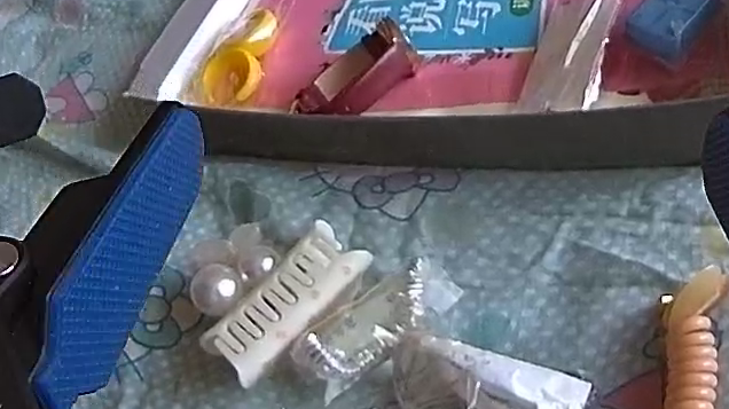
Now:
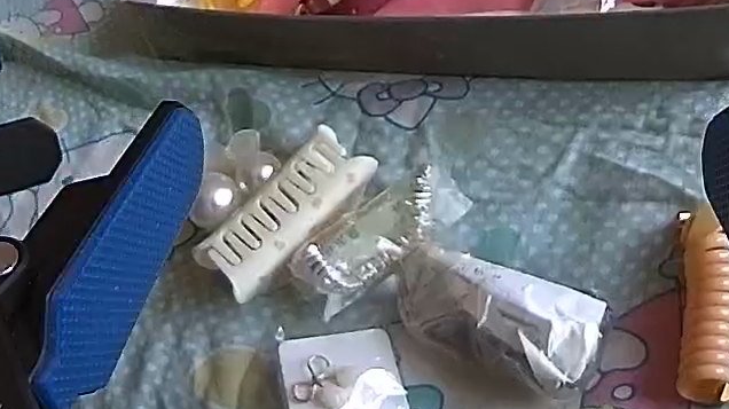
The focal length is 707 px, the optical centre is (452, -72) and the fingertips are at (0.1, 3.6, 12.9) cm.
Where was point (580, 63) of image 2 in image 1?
[566, 153]
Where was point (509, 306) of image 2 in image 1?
[497, 389]
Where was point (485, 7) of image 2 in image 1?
[474, 99]
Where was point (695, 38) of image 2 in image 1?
[677, 125]
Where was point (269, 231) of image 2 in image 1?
[271, 322]
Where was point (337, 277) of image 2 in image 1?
[336, 364]
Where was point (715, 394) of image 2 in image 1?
out of view
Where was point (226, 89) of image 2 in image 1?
[227, 182]
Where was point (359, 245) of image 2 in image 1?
[356, 334]
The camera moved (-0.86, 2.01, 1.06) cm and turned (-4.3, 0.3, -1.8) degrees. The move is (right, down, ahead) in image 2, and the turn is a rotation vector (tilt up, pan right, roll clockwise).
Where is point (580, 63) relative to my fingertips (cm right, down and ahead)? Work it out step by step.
In image 1: (566, 153)
Lens distortion: too large to triangulate
Depth ≈ 28.0 cm
Right of the camera ≈ 5.2 cm
Down from the camera ≈ 5.5 cm
From the fingertips = (right, down, depth) - fingertips = (5.2, 5.5, 28.0) - (0.1, 3.6, 12.9) = (5.1, 1.9, 15.1) cm
Would closing now pinch that exact spot? no
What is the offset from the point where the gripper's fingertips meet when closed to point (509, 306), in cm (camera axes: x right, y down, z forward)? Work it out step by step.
In image 1: (497, 389)
Lens distortion: large, but it has little effect on this depth
Without the rotation = (497, 389) rotated by (4.3, -0.3, 1.8) degrees = (478, 318)
Shift in x = 478 - 509 = -31 px
Pixels from centre = 478 - 452 = 26 px
Depth = (focal length · move right - pixels from centre · move ahead) / shift = (707 · (-0.86) - 26 · 1.06) / (-31) = (-608.02 - 27.56) / (-31) = -635.58 / (-31) = 20.5 cm
Right of the camera ≈ 1.9 cm
Down from the camera ≈ 12.3 cm
From the fingertips = (right, down, depth) - fingertips = (1.9, 12.3, 20.5) - (0.1, 3.6, 12.9) = (1.8, 8.7, 7.6) cm
Would closing now pinch that exact spot? no
